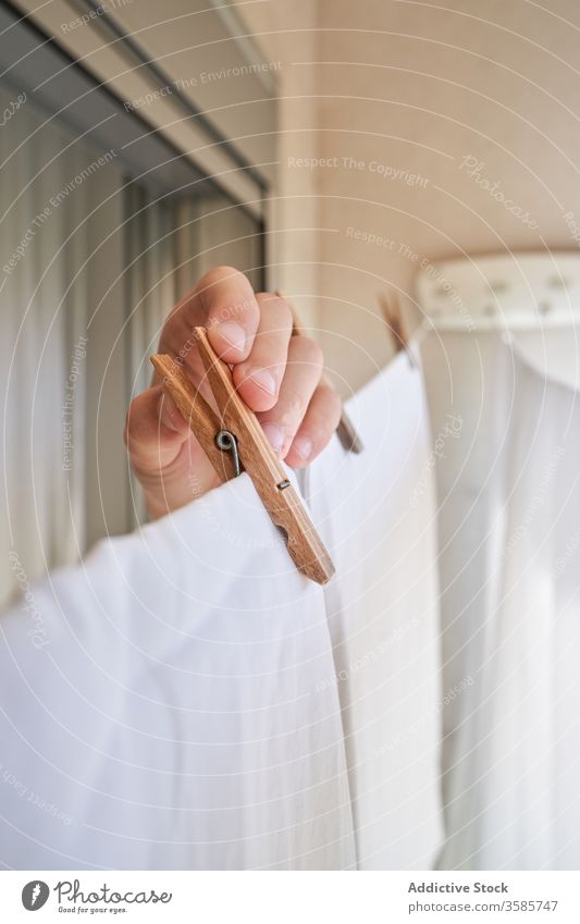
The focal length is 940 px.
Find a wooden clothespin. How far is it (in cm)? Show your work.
Location: (245, 452)
Endpoints: (169, 356), (330, 578)
Apparent size = √((330 - 169)² + (578 - 356)²) = 274 px
Actual size ≈ 7.2 cm
Depth = focal length · actual size / apparent size = 940 · 7.2 / 274 = 24.7 cm
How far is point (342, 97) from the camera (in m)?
0.312
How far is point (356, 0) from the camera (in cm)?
30.1
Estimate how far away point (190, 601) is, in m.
0.217
